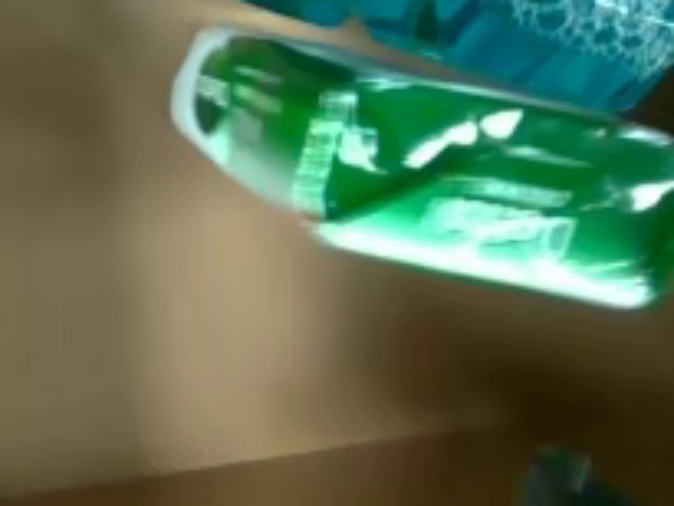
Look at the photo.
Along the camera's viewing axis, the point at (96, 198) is 22.2 centimetres out.
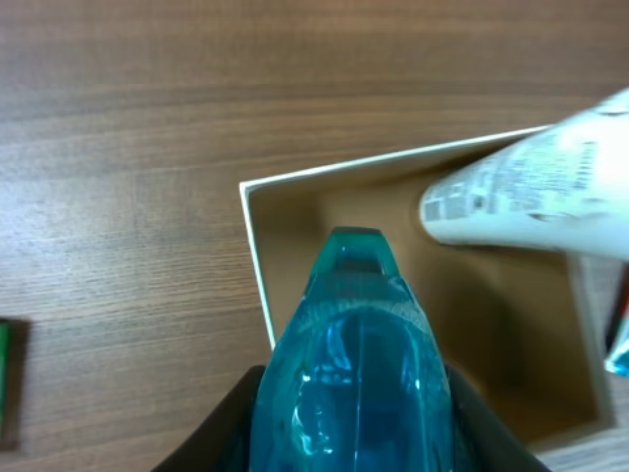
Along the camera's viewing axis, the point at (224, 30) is 32.9 centimetres out.
